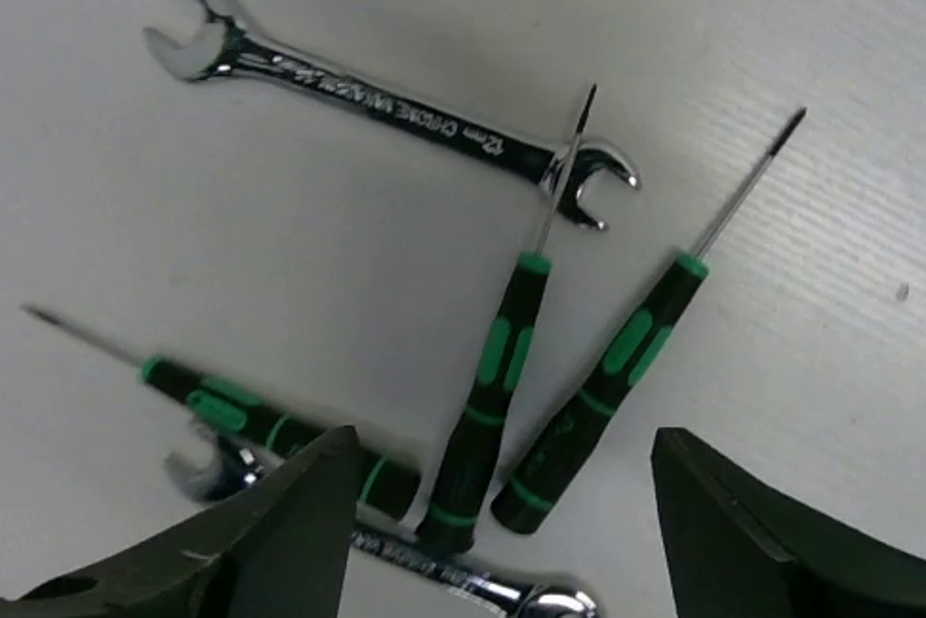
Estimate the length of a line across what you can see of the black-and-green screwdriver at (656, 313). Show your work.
True span: about 14.7 cm
Edge pixels: (507, 525), (801, 109)
Span in pixels = sqrt((801 - 507)^2 + (525 - 109)^2) = 509 px
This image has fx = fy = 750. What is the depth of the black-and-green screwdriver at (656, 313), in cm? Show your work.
Depth = focal length * true span / span in pixels = 750 * 14.7 / 509 = 21.7 cm
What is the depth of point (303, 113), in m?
0.221
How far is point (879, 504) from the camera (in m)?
0.226
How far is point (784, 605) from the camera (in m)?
0.079
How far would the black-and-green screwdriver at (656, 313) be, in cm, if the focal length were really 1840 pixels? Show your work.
Depth = focal length * true span / span in pixels = 1840 * 14.7 / 509 = 53.1 cm
